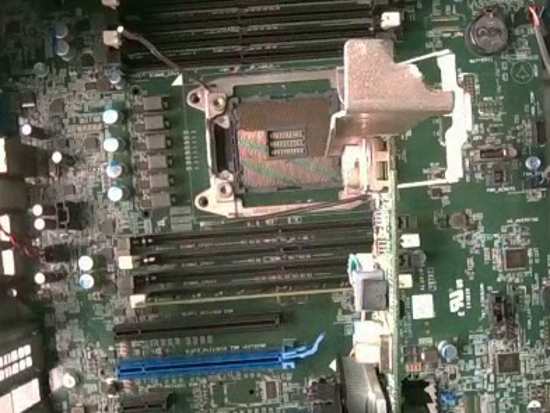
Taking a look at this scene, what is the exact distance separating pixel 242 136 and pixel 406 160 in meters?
0.090

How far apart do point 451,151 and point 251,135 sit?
0.109 m

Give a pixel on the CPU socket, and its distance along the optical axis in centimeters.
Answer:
(277,157), 30.2 centimeters

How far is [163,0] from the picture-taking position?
312 millimetres

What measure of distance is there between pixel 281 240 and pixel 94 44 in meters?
0.147

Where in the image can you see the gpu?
(370, 319)

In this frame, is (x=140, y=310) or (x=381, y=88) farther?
(x=140, y=310)

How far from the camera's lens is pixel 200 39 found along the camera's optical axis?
0.309 m

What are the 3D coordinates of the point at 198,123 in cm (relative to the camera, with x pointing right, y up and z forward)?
(-4.1, 4.4, 30.9)

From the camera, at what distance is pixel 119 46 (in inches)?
11.95

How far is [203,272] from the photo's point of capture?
0.303 meters

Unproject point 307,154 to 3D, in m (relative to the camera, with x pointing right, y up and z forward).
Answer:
(0.018, 0.028, 0.301)

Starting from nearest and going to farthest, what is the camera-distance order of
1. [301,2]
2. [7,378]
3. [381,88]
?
[381,88]
[7,378]
[301,2]

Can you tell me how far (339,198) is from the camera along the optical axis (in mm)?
299

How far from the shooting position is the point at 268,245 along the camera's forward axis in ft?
0.988

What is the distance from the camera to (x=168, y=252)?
30.6 cm

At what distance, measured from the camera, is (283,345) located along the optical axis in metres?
0.301
